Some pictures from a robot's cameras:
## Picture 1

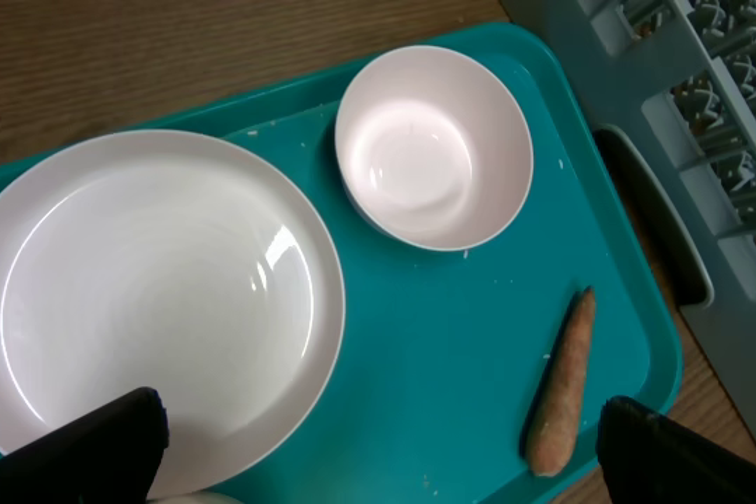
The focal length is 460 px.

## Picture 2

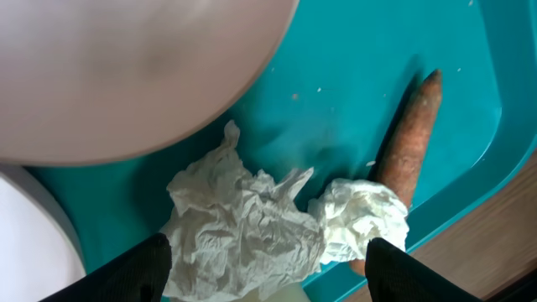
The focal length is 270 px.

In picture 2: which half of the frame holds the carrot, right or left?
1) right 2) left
1
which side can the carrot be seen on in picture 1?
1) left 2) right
2
